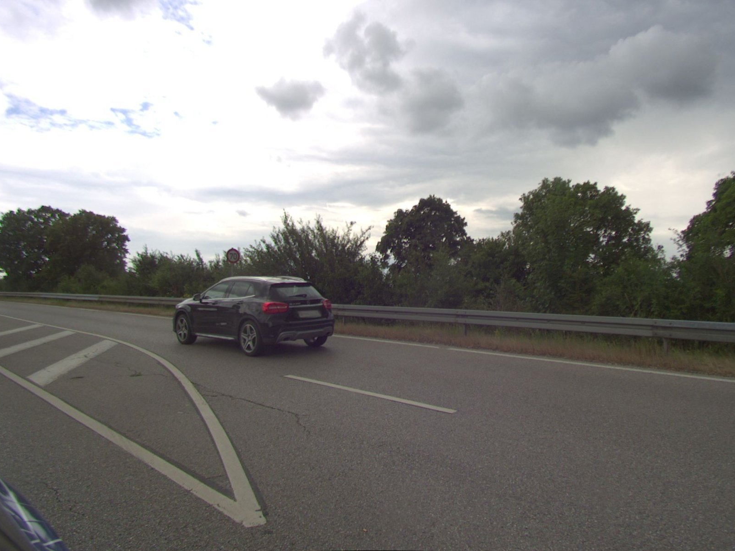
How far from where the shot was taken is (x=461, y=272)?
13.6 meters

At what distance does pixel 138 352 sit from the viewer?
31.0ft

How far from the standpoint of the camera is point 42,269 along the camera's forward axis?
52.6m

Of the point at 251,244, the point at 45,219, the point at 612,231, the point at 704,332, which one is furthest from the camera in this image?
the point at 45,219

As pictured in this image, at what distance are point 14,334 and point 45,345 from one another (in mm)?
3822

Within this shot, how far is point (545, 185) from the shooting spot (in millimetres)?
32155

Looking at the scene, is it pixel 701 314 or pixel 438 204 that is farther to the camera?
pixel 438 204

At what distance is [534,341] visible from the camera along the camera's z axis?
29.9 feet

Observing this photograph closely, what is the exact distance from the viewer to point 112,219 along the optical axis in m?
49.1

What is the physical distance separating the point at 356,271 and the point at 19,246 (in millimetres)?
49474

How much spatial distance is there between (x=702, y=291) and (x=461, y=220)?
32226mm

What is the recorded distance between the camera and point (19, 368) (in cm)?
777

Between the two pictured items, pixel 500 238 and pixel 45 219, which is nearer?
pixel 500 238

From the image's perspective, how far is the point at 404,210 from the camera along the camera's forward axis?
40.2 meters

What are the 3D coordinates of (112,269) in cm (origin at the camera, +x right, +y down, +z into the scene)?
(-2558, -60, 4672)

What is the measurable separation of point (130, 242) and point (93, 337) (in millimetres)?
41075

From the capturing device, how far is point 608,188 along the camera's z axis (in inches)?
1164

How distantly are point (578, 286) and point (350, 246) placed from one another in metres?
10.0

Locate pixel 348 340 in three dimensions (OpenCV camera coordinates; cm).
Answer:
(-30, 102, 751)

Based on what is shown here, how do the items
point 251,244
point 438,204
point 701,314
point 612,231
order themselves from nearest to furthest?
1. point 701,314
2. point 251,244
3. point 612,231
4. point 438,204

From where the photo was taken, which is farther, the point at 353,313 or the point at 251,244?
the point at 251,244

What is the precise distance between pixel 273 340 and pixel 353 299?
1.64 meters

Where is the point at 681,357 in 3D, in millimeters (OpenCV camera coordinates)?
(5093, 1280, 7302)
